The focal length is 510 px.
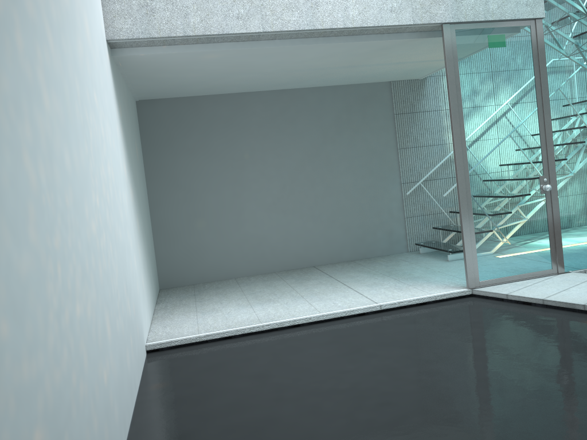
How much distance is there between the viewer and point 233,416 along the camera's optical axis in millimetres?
2353

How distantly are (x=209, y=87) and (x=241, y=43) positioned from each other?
4.60 ft

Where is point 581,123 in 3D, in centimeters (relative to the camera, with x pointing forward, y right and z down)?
(413, 234, -64)

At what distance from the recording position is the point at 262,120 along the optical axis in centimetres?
557

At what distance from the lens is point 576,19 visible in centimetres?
410

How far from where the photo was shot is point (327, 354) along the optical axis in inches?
119

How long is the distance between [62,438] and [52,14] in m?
1.39

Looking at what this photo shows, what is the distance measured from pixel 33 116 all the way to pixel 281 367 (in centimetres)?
202

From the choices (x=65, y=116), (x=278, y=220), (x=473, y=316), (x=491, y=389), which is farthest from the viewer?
(x=278, y=220)

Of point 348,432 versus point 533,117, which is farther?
point 533,117

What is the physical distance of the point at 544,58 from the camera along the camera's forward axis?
159 inches

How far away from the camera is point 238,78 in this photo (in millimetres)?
4793

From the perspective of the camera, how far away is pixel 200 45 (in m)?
3.66

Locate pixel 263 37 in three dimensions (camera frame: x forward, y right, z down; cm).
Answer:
(368, -22, -119)

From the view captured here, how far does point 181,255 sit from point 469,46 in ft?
11.3

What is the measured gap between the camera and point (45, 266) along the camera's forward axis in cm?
134

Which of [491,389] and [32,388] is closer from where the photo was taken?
[32,388]

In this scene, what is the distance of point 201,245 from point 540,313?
3374 mm

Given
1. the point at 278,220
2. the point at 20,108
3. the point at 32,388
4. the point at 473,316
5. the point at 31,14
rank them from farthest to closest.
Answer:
the point at 278,220 > the point at 473,316 > the point at 31,14 > the point at 20,108 > the point at 32,388

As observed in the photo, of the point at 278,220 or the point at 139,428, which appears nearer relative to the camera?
the point at 139,428

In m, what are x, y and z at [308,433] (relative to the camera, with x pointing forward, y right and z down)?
(2.12, 0.06, 0.97)

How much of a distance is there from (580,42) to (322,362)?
10.9 ft

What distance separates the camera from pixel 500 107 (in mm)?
3974
